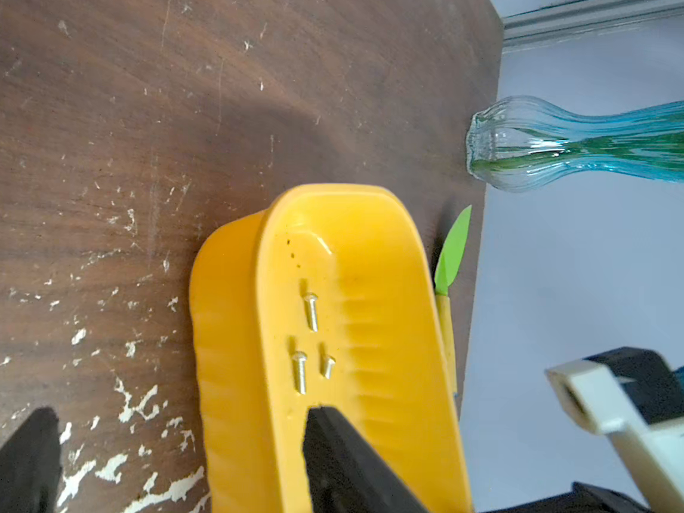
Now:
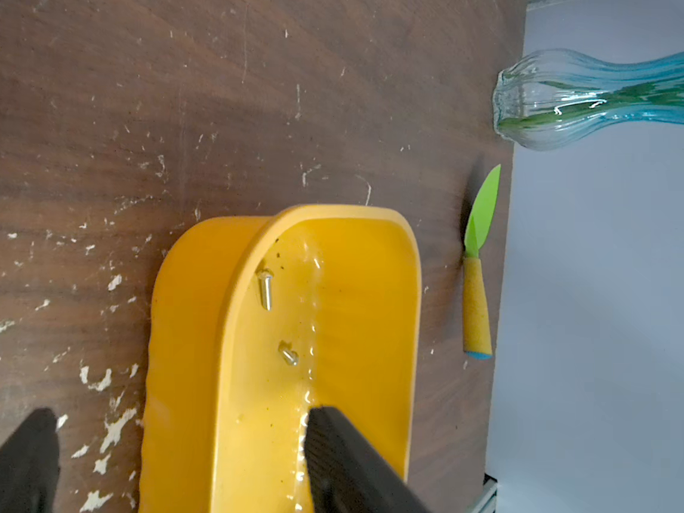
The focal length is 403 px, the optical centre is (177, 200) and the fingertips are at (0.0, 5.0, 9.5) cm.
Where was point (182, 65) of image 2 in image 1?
[155, 121]
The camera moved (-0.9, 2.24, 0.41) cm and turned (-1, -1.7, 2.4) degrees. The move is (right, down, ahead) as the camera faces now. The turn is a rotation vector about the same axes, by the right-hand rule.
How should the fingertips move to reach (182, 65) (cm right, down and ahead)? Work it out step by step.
Match in image 1: (155, 121)
Lens distortion: small, but non-square pixels can throw off triangulation
Depth ≈ 20.2 cm
Right of the camera ≈ 0.2 cm
Down from the camera ≈ -6.3 cm
From the fingertips = (right, down, depth) - fingertips = (0.2, -6.3, 20.2) - (0.0, 5.0, 9.5) = (0.2, -11.3, 10.7) cm
If I closed now, would that point be between the fingertips? no
